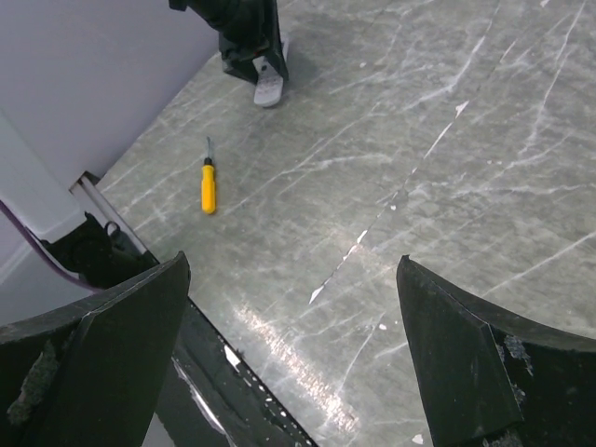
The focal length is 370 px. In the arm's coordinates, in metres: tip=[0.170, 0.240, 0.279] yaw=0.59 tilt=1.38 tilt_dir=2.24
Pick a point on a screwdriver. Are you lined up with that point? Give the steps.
Screwdriver: pixel (207, 186)
Going straight down, the gripper lands at: (408, 355)
Error right in the picture ≈ -0.265 m
Error up in the picture ≈ 0.255 m
Picture right, in the arm's axes = (cos(yaw), sin(yaw)) = (cos(0.59), sin(0.59)) = (0.831, 0.556)
Picture up, in the arm's axes = (-sin(yaw), cos(yaw)) = (-0.556, 0.831)
Move = error right * picture right + error up * picture up = -0.265 * (0.831, 0.556) + 0.255 * (-0.556, 0.831) = (-0.362, 0.065) m
Goal = tip + move = (0.170, 0.240) + (-0.362, 0.065) = (-0.192, 0.305) m
Distance to move = sqrt((-0.362)^2 + 0.065^2) = 0.368 m
Lined up (within 0.02 m)? 0.368 >= 0.02, so no
